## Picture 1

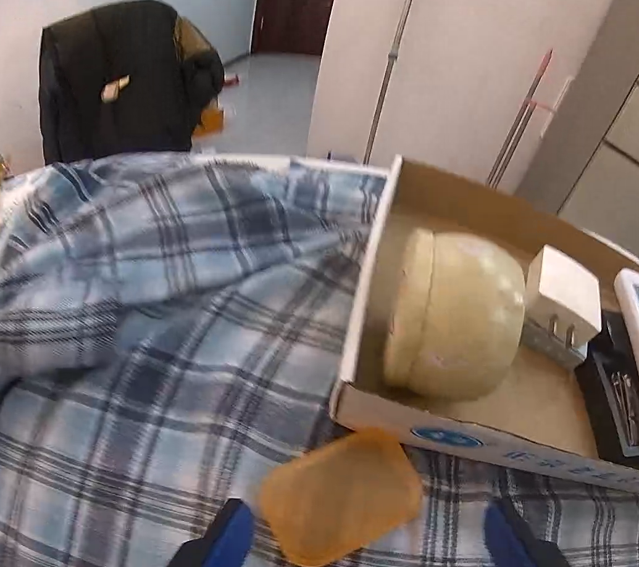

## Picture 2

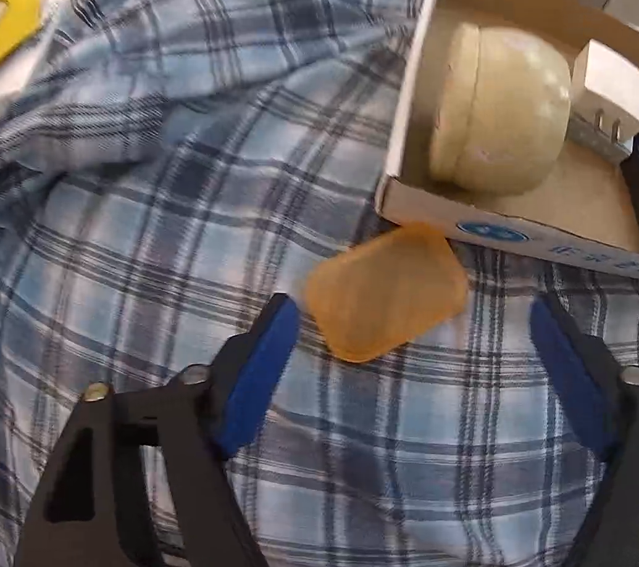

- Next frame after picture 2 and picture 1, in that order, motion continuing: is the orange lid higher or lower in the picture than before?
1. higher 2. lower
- 2
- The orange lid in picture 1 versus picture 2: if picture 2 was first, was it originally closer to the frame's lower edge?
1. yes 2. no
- 2
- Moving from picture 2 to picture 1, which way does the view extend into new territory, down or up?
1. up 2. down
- 1
